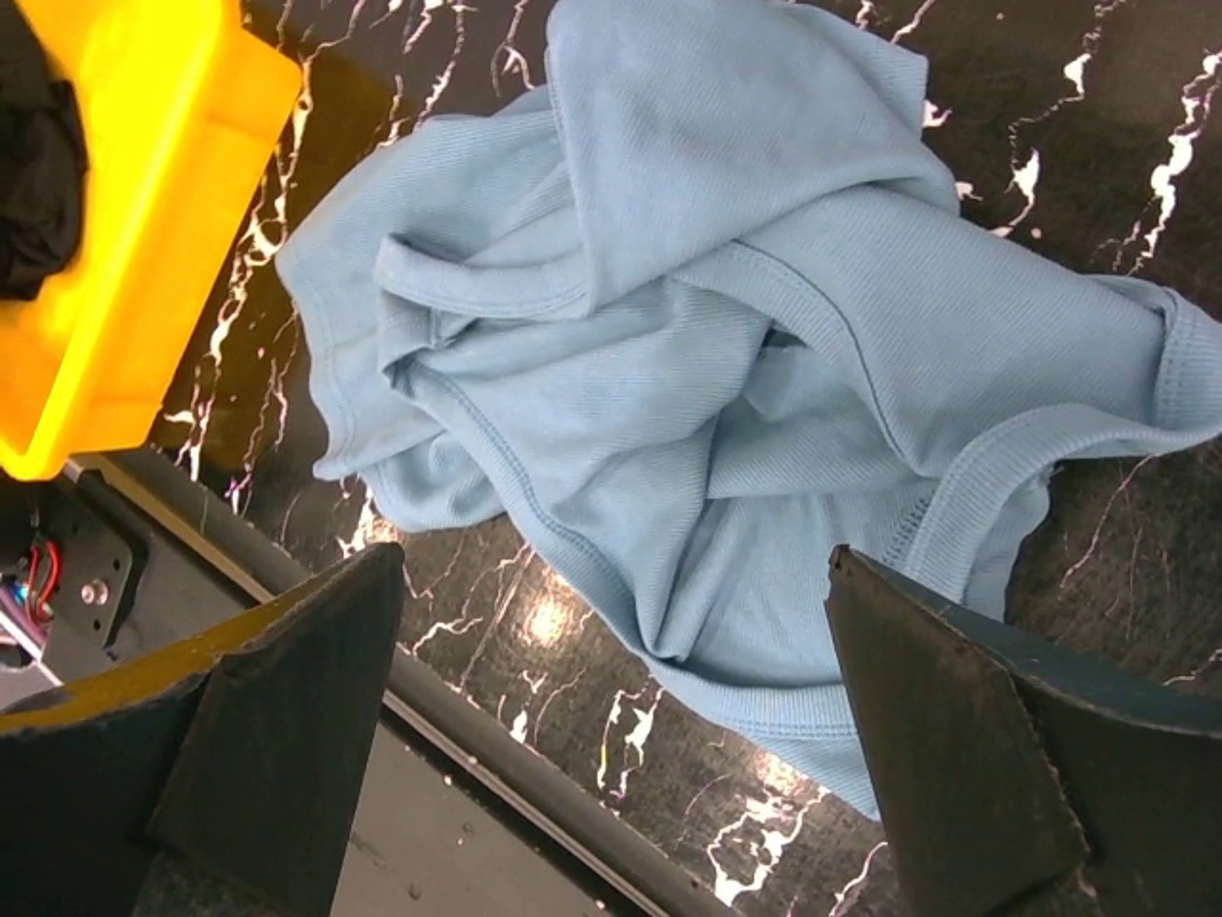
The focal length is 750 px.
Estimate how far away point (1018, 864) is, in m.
0.078
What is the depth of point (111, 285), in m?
0.326
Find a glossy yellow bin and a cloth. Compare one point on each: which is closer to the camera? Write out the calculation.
Glossy yellow bin: at (184, 96), depth ≈ 30.4 cm
Cloth: at (676, 314), depth ≈ 24.3 cm
Comparison: 24.3 < 30.4
Answer: cloth
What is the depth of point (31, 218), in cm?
41.0
